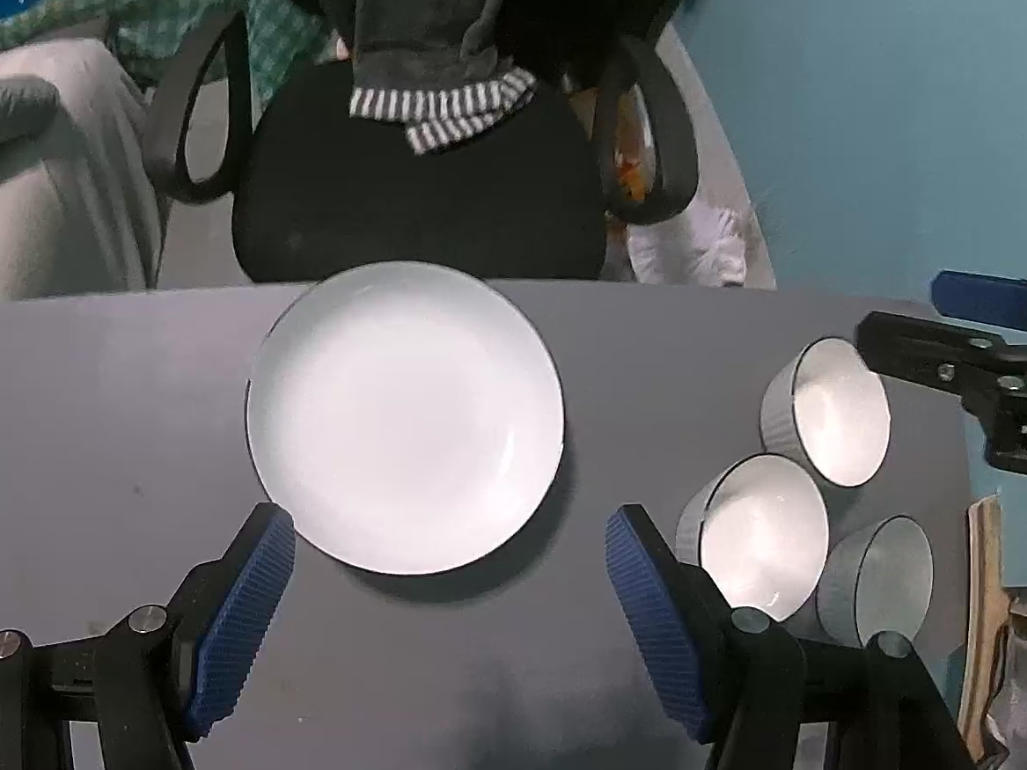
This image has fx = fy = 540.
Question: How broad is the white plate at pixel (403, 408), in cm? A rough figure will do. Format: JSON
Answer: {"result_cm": 18}

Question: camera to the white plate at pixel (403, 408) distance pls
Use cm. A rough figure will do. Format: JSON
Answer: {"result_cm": 33}

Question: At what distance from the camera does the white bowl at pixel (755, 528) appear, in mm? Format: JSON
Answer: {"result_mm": 326}

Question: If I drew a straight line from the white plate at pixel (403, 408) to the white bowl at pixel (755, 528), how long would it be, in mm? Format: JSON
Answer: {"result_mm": 261}

